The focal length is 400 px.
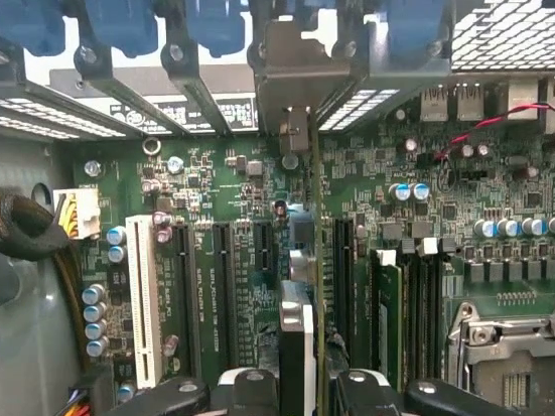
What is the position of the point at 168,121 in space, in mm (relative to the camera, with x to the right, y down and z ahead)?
(-43, -34, 157)

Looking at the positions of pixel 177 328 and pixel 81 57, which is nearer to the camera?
pixel 81 57

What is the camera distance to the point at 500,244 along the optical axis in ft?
0.686

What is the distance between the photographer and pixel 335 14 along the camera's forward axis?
9.4 centimetres

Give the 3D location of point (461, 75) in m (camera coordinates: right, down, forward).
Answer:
(0.079, -0.057, 0.171)

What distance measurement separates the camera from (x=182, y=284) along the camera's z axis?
0.202 metres

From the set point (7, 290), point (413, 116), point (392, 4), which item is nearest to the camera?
point (392, 4)

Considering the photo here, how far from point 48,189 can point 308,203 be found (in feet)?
0.418

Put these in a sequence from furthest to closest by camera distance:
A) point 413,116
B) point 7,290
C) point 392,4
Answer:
point 413,116
point 7,290
point 392,4

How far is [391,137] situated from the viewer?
20.5 centimetres

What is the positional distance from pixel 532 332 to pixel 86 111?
238 mm

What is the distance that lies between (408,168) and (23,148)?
0.597 feet

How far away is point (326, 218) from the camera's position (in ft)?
0.677

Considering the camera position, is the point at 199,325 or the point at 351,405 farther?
the point at 199,325

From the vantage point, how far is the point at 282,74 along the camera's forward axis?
0.319 ft

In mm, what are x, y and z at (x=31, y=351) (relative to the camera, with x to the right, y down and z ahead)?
(-108, 63, 170)

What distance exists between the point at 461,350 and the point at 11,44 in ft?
0.703

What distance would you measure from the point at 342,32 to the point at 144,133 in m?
0.125

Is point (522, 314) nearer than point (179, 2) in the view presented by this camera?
No

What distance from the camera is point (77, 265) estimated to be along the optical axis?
0.199 meters

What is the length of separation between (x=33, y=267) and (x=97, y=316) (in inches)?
1.72

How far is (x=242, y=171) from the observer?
0.666ft

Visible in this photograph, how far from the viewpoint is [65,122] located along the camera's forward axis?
14.6 centimetres
